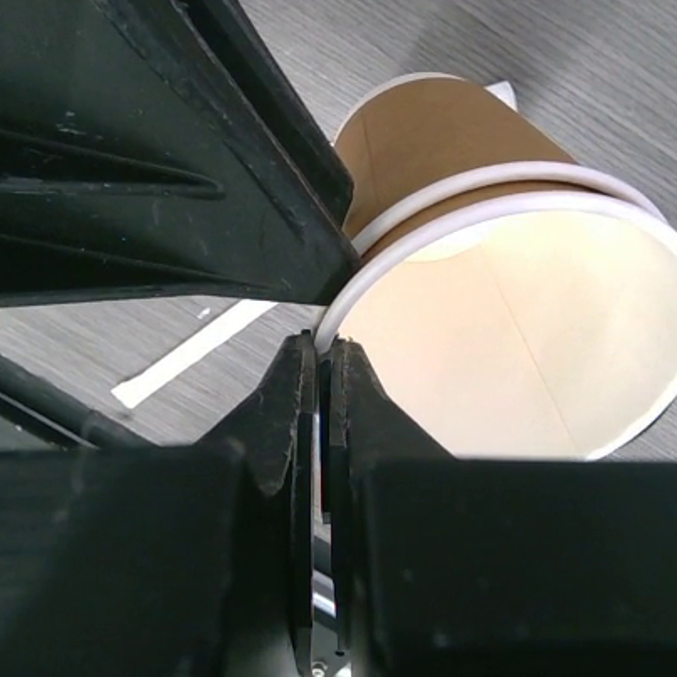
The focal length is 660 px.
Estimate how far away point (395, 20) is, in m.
0.268
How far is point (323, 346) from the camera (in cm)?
13.5
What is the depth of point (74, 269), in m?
0.117
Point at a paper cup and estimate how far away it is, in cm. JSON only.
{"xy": [526, 306], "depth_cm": 19.6}
